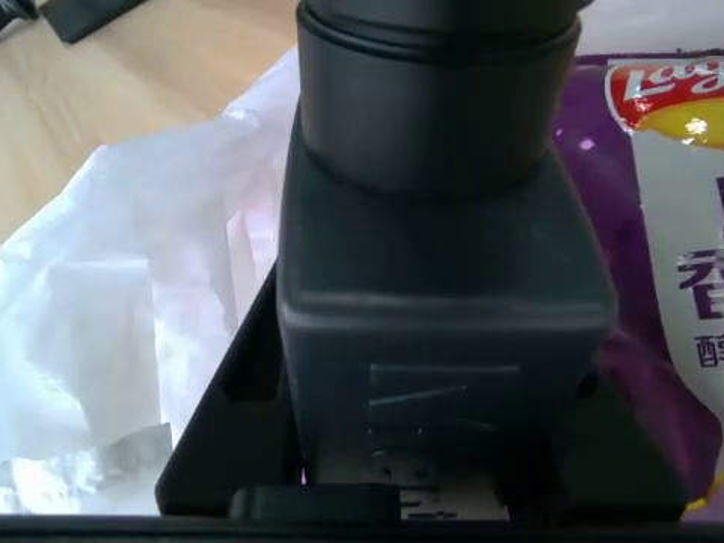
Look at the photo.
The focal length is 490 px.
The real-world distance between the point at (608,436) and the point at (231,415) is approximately 6 centimetres.
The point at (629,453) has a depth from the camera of 7 centimetres.
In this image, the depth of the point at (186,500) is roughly 6 centimetres.
